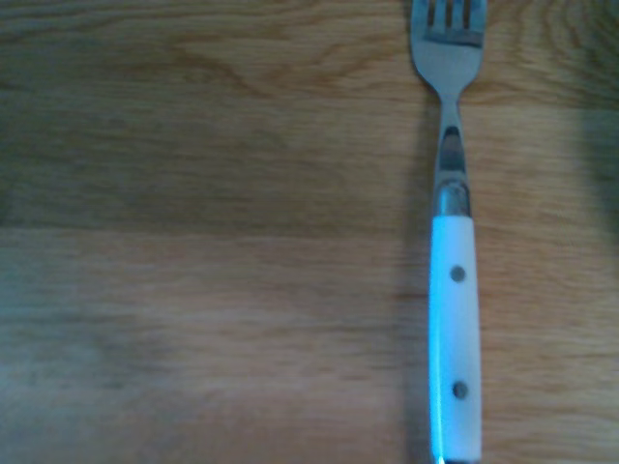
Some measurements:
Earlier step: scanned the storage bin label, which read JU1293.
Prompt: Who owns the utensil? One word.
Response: Unknown

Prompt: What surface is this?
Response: A wooden surface.

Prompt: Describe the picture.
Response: A metal fork with a white handle and two rivets lies on a wooden surface.

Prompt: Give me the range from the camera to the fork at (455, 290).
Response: 7.5 inches

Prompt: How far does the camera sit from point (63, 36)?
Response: 9.0 inches

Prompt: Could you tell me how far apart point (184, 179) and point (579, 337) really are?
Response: 6.1 inches

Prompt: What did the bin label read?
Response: The bin label read JU1293.

